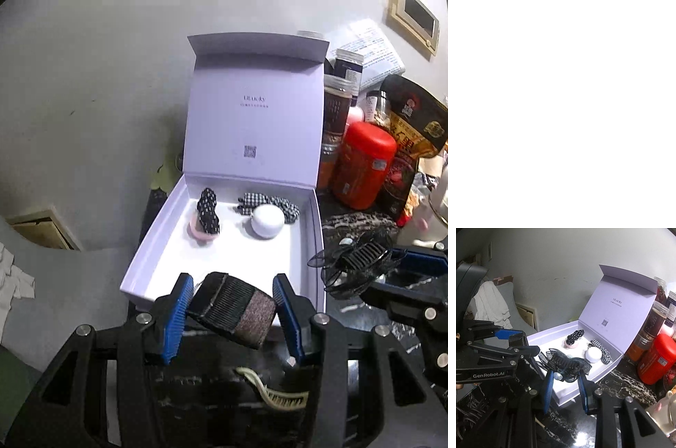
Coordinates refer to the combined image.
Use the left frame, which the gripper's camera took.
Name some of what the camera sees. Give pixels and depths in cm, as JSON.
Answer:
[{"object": "black-and-white gingham scrunchie", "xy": [289, 211], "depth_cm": 32.6}, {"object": "open pale lilac gift box", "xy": [303, 241], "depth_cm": 31.5}, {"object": "white dome", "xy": [268, 222], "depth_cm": 30.5}, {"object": "broad black hair clip", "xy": [233, 311], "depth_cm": 9.0}, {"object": "cream comb", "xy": [274, 396], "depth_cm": 16.6}]

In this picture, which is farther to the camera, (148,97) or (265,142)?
(148,97)

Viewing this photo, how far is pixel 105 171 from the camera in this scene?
512mm

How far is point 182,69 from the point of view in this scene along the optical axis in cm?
35.8

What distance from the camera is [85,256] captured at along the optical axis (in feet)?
2.14

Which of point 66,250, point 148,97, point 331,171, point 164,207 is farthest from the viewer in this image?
point 66,250

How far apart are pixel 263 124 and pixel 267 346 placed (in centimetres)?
31.7

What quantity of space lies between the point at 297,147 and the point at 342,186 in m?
0.13

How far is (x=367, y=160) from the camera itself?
284mm

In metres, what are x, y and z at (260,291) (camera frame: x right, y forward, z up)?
(0.017, 0.096, -0.032)

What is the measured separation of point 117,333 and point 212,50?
402mm

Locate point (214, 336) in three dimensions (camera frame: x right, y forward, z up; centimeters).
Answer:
(-1.3, 23.0, -13.6)

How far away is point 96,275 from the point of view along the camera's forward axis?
0.60 m

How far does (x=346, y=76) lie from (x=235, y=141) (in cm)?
26.3

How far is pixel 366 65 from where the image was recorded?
11.33 inches

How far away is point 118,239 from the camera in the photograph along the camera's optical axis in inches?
28.04

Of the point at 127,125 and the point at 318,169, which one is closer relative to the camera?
the point at 318,169

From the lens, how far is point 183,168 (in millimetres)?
355
